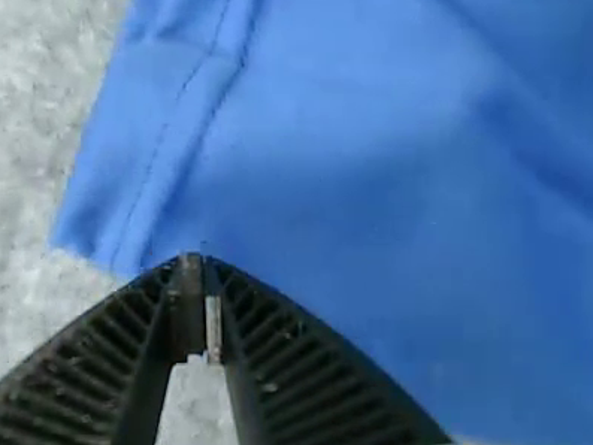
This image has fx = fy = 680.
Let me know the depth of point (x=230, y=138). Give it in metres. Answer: 0.133
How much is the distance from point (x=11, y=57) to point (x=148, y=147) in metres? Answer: 0.033
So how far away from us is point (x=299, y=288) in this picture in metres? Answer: 0.138
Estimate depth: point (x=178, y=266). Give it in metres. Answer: 0.123
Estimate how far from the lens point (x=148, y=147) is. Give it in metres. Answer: 0.132
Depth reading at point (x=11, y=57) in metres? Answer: 0.128
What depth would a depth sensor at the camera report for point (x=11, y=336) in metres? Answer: 0.142
